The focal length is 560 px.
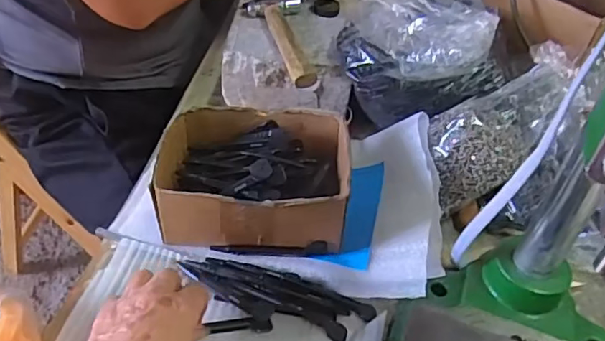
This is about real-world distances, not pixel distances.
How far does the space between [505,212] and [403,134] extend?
11.8 cm

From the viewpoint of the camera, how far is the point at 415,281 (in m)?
0.44

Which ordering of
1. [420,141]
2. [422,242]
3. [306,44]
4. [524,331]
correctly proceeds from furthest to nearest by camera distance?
1. [306,44]
2. [420,141]
3. [422,242]
4. [524,331]

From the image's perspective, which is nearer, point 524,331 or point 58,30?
point 524,331

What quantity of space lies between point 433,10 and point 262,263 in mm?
277

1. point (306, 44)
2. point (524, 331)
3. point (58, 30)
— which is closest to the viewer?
point (524, 331)

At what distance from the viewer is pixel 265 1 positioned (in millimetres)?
620

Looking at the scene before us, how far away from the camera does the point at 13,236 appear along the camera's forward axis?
3.121 ft

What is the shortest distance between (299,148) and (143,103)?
12.80 inches

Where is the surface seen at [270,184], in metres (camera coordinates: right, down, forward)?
(-0.028, 0.012, 0.482)

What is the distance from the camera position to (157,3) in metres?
0.58

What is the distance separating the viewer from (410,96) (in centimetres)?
55.8

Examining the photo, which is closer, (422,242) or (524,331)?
(524,331)

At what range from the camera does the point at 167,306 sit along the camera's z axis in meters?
0.36

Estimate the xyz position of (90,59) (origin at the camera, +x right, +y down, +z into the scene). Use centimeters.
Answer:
(-27.0, -14.1, 69.6)

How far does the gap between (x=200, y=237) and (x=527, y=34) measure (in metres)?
0.40

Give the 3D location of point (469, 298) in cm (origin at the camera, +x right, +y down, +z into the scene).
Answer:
(12.8, 9.8, 43.6)

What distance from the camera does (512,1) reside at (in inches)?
23.51

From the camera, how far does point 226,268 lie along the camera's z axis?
45.8cm

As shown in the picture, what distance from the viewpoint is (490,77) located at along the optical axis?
572mm

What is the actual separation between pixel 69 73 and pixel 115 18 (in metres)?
0.14

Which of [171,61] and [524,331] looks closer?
[524,331]

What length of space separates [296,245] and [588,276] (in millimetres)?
264
